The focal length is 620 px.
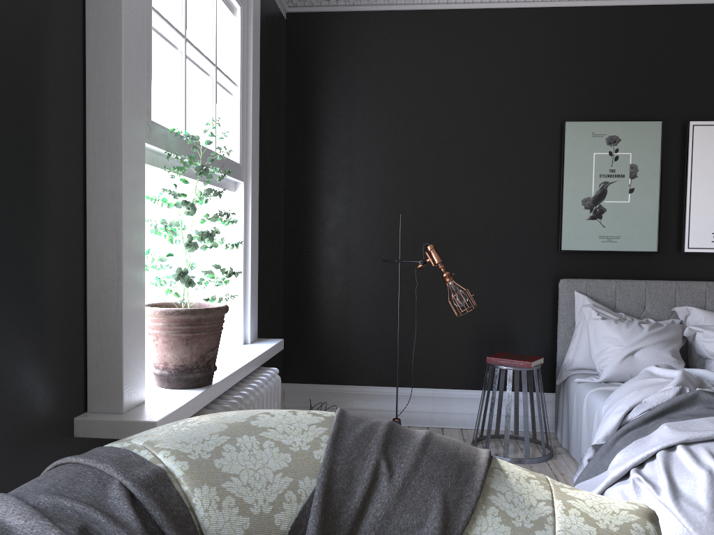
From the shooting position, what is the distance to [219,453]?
1184 mm

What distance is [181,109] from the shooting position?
2.79 meters

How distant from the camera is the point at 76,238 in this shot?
6.91ft

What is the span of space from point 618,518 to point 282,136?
4.46m

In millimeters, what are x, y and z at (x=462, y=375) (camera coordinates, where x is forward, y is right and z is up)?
(5275, 901, -820)

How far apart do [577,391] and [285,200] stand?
2814 mm

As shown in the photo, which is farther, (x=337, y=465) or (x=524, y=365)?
(x=524, y=365)

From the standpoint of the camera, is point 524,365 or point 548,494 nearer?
point 548,494

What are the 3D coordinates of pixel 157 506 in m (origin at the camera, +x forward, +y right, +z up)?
(1.04, -0.34, -0.38)

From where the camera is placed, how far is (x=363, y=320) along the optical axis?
5.34m

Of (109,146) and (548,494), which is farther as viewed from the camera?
(109,146)

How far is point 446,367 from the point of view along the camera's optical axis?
17.3 feet

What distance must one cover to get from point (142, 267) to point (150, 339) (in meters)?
0.40

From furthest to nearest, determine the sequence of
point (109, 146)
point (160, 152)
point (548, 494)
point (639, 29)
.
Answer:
point (639, 29)
point (160, 152)
point (109, 146)
point (548, 494)

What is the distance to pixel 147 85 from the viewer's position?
2379 mm

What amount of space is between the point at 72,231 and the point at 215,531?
4.47 ft

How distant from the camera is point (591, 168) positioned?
505cm

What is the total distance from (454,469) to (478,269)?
158 inches

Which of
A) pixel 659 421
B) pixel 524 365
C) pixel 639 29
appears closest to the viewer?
pixel 659 421

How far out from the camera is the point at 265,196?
470cm

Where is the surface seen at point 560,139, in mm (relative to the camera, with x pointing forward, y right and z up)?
(5111, 1680, 1160)

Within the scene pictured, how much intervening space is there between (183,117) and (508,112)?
10.4 feet

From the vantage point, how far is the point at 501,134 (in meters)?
5.15
